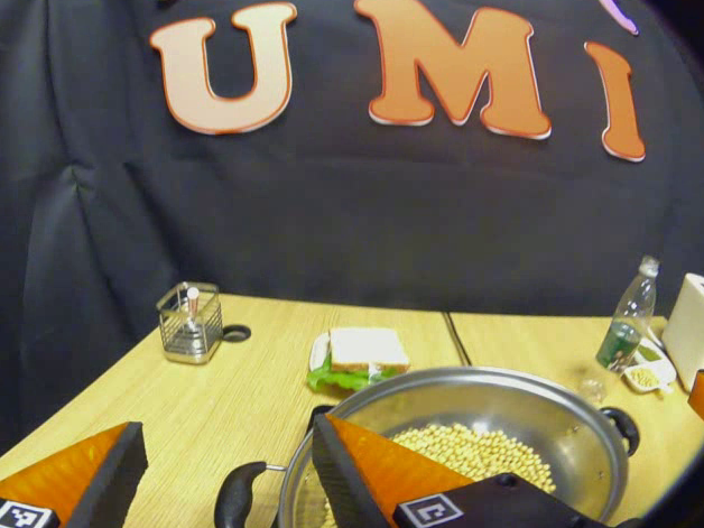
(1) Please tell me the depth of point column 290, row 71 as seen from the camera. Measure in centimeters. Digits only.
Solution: 58.7
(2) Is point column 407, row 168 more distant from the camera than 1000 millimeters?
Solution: No
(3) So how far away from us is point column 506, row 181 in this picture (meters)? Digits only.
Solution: 0.644
